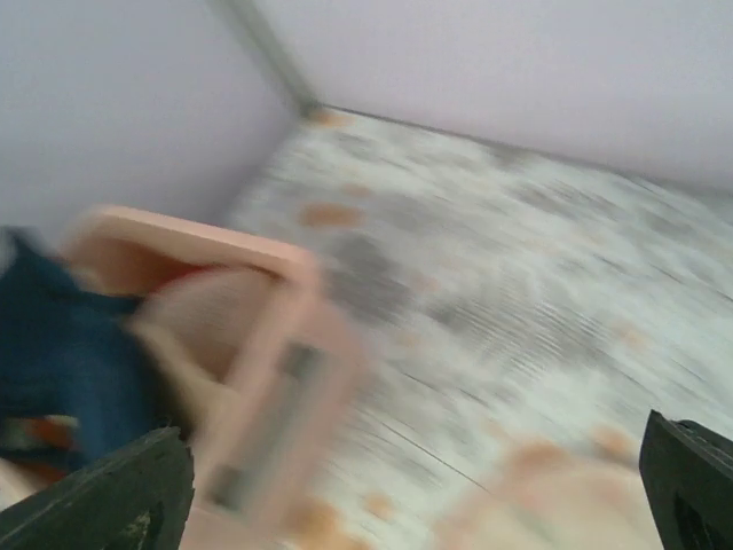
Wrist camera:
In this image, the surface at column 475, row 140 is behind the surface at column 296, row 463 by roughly 16.0 cm.
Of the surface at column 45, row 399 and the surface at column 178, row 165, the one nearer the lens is the surface at column 45, row 399.
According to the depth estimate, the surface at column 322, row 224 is 55.2 cm from the camera.
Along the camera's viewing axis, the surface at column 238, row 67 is 64.0 cm out.
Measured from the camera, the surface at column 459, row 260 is 44.4 cm away.
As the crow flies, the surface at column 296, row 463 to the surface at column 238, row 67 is 49.9 cm.
